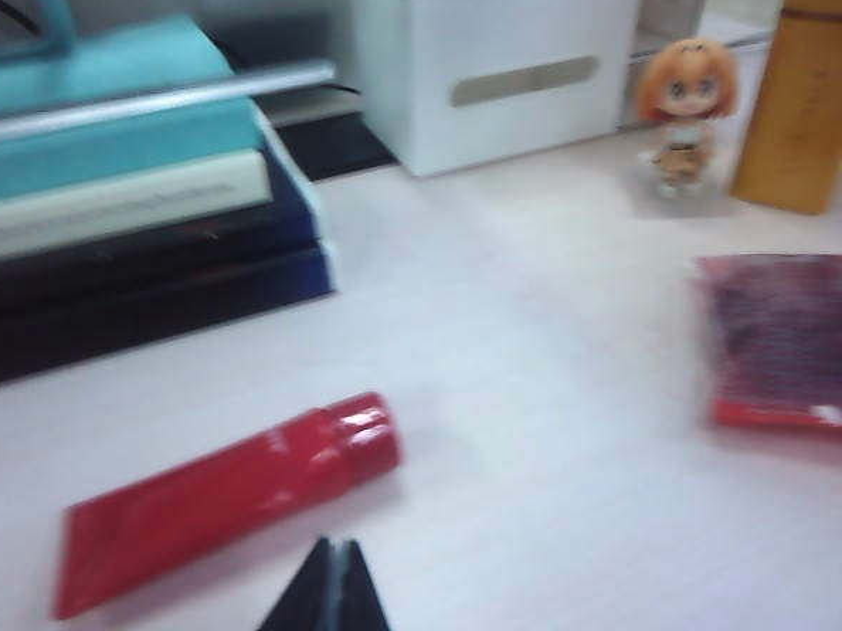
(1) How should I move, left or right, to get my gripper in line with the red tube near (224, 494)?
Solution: left
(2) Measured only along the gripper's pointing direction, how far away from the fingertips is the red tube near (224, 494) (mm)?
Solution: 98 mm
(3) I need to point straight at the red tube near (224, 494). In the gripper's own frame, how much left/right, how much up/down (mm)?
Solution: 53 mm to the left, 91 mm down
